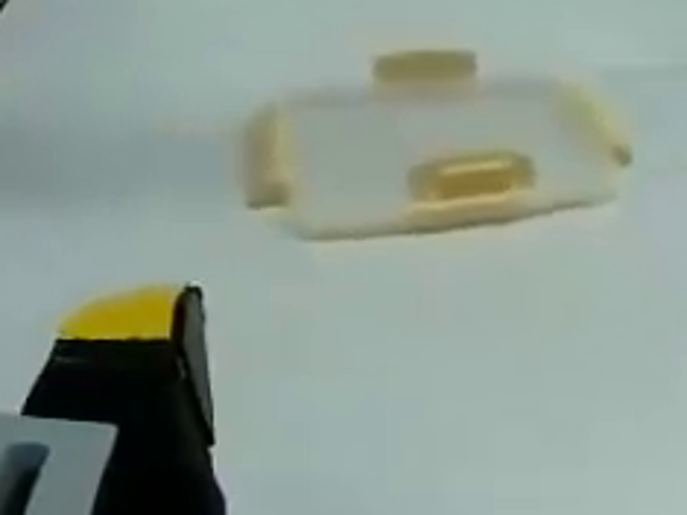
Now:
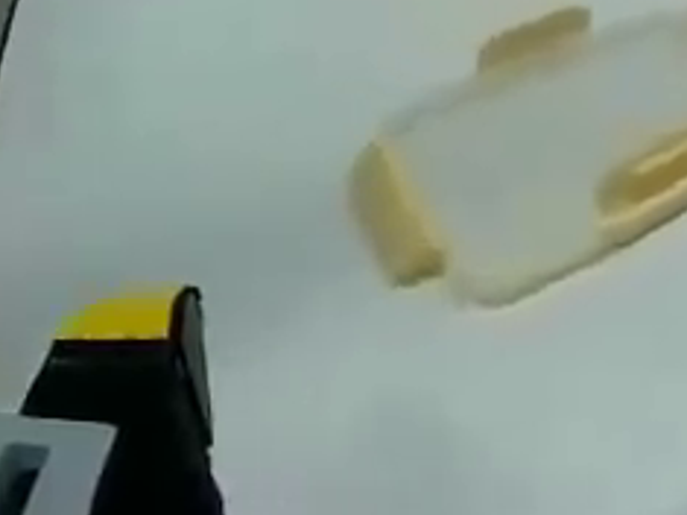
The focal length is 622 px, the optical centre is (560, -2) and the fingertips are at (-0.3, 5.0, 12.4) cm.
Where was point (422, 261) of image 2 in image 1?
[268, 193]
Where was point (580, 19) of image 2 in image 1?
[467, 62]
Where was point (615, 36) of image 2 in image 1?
[499, 88]
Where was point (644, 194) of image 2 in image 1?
[450, 194]
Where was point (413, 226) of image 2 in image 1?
[273, 167]
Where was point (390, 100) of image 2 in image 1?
[303, 84]
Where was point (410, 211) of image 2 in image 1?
[276, 157]
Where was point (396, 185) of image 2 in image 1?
[275, 137]
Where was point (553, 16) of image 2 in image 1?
[444, 52]
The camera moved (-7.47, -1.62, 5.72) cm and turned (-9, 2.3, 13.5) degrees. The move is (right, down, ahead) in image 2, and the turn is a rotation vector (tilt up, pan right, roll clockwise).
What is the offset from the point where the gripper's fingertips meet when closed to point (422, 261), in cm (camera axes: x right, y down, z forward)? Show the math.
In image 1: (268, 193)
Lens distortion: too large to triangulate
Depth by eye ≈ 20.8 cm
Right of the camera ≈ -5.0 cm
Down from the camera ≈ 9.6 cm
From the fingertips = (right, down, depth) - fingertips = (-5.0, 9.6, 20.8) - (-0.3, 5.0, 12.4) = (-4.7, 4.6, 8.4) cm
Would closing now pinch that exact spot? no
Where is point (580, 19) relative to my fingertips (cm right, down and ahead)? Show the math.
In image 1: (467, 62)
Lens distortion: small
With the camera's turn undone = (467, 62) rotated by (9, -2.3, -13.5) degrees = (448, -12)
Disparity in x = 448 - 580 = -132 px
Pixels from centre = 448 - 560 = -112 px
Depth = (focal length · move right - pixels from centre · move ahead) / disparity = (622 · (-7.47) - (-112) · 5.72) / (-132) = (-4646.34 - (-640.64)) / (-132) = -4005.7 / (-132) = 30.3 cm
Right of the camera = (x - centre x) · depth / focal length = (580 - 560) · 30.3 / 622 = 1.0 cm
Down from the camera = (y - centre y) · depth / focal length = (19 - (-2)) · 30.3 / 622 = 1.0 cm
From the fingertips = (right, down, depth) - fingertips = (1.0, 1.0, 30.3) - (-0.3, 5.0, 12.4) = (1.3, -4.0, 17.9) cm
Would closing now pinch that exact spot? no
